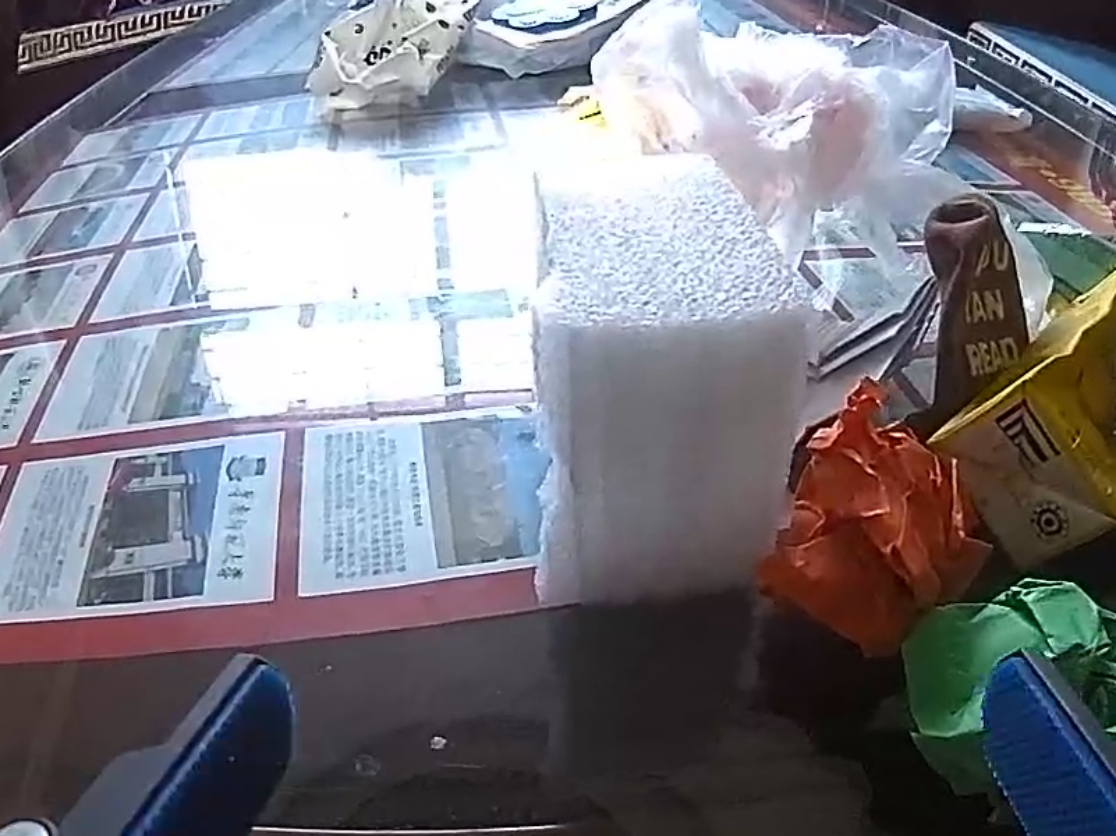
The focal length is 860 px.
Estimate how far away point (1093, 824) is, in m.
0.075
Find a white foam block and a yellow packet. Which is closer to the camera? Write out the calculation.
White foam block: pixel (669, 312), depth ≈ 16.1 cm
Yellow packet: pixel (1048, 475), depth ≈ 20.0 cm
Comparison: 16.1 < 20.0
Closer: white foam block
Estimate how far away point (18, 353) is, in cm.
28.5
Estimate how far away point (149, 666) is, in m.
0.179
